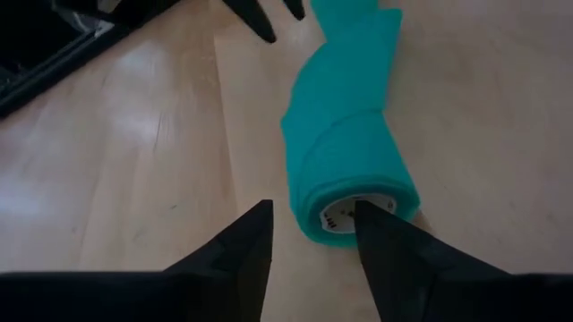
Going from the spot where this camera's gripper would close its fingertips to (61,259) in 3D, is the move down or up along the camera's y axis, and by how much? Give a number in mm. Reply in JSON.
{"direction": "down", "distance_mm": 53}

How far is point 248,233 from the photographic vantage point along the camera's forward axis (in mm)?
76

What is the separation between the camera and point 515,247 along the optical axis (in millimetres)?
102

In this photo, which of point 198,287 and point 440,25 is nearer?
point 198,287

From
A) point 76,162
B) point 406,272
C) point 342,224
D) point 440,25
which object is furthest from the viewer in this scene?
point 76,162

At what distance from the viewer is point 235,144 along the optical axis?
0.653 ft

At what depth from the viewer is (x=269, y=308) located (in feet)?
0.42

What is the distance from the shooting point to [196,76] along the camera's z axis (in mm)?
280

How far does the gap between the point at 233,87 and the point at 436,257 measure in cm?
21.1

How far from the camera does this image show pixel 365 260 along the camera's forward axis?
0.10 meters

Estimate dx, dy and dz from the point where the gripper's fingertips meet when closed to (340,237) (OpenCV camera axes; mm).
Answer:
(12, 12, 11)

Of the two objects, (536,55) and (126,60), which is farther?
(126,60)

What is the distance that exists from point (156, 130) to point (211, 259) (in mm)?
225

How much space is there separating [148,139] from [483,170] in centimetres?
24.6

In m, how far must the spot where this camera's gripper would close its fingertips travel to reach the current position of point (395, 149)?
0.04

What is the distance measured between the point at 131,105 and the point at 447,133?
0.30 metres

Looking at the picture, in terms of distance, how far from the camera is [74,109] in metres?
0.38

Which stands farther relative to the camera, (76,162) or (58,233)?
(76,162)

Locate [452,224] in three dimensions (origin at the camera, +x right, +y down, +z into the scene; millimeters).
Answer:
(66, 25, 115)

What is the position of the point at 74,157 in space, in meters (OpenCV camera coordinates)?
(-0.223, -0.006, 0.299)

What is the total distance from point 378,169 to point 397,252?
34 mm

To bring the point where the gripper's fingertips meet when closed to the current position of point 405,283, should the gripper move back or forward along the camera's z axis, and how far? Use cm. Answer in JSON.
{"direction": "back", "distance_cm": 3.9}

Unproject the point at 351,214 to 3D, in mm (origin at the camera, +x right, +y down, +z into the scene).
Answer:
(25, 20, 113)

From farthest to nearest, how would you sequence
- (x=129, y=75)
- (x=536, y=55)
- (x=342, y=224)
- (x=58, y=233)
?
1. (x=129, y=75)
2. (x=58, y=233)
3. (x=536, y=55)
4. (x=342, y=224)

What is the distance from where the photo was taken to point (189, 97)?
0.26 meters

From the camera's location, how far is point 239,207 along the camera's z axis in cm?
16.7

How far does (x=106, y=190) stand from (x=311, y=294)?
0.20 m
